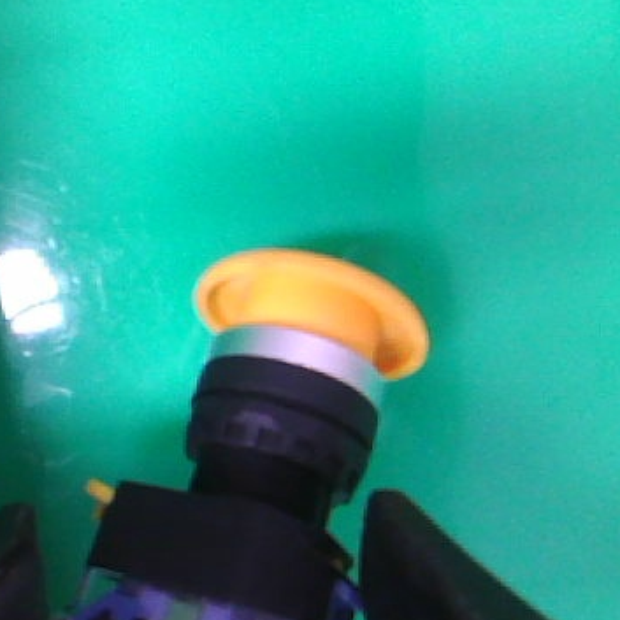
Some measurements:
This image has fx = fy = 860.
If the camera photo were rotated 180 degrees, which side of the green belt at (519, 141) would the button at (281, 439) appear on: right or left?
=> right
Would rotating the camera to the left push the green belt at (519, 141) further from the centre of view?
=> yes
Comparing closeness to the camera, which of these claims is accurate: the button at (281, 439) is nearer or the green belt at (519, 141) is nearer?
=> the button is nearer
